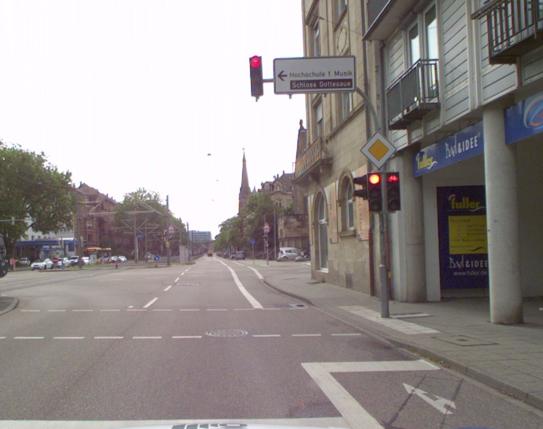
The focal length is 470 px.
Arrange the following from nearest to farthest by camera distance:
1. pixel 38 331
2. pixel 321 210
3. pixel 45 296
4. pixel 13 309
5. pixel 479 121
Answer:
1. pixel 38 331
2. pixel 479 121
3. pixel 13 309
4. pixel 45 296
5. pixel 321 210

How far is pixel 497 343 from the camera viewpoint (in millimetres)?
7013

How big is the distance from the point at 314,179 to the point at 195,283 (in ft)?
25.8

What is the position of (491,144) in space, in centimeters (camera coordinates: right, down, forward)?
(386, -121, 928)

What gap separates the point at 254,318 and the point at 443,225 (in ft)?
19.5

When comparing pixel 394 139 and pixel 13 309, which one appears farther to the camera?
pixel 394 139

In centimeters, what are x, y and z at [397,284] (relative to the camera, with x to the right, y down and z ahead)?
(321, 187, 1292)

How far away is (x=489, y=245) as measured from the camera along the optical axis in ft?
30.4

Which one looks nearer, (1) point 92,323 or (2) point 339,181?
(1) point 92,323

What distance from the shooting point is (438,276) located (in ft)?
42.3

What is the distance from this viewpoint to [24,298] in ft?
48.1

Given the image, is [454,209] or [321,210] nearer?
[454,209]

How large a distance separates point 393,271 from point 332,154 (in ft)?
20.5

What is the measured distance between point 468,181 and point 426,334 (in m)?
6.24

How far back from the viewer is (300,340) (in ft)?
25.1

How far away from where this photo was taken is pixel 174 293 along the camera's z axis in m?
17.0

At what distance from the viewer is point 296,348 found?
7061 millimetres

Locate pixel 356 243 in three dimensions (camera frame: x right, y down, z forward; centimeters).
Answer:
(259, 97, 1553)

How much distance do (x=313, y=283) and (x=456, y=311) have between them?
30.6 feet

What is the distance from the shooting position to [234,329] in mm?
8680

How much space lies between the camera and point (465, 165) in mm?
13202

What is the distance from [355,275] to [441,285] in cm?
325

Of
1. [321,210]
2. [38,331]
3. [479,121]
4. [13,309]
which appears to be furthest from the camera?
[321,210]
